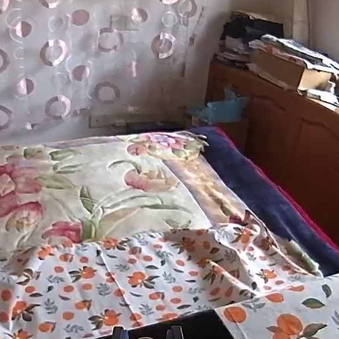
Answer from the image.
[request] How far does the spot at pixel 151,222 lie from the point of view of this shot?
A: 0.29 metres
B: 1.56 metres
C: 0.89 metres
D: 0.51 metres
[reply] C: 0.89 metres
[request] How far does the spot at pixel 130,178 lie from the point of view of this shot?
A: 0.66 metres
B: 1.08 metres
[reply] B: 1.08 metres
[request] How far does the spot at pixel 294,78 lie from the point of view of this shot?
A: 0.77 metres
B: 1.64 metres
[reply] B: 1.64 metres
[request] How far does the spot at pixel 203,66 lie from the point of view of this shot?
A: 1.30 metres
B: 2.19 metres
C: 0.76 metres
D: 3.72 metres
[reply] B: 2.19 metres
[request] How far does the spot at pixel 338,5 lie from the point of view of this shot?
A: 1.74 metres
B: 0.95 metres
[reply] A: 1.74 metres
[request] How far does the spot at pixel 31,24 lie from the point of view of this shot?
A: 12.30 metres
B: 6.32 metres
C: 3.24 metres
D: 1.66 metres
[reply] D: 1.66 metres
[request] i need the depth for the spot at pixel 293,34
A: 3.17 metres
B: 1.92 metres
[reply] B: 1.92 metres
